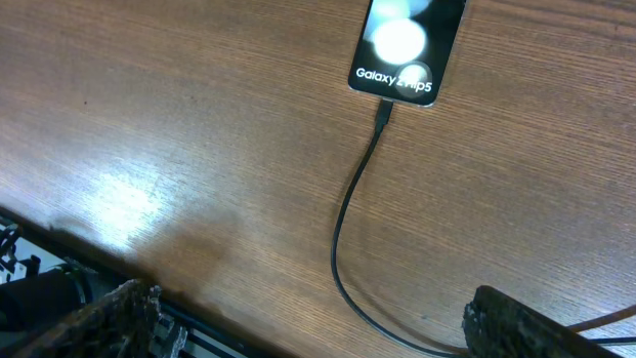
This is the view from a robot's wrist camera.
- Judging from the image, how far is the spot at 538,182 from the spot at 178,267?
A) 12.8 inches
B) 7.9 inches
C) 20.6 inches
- A
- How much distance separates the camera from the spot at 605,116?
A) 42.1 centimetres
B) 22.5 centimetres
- B
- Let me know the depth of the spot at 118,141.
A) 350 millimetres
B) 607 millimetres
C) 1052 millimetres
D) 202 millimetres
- A
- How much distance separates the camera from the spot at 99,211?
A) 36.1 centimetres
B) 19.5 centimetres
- A
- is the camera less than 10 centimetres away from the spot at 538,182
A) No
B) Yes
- A
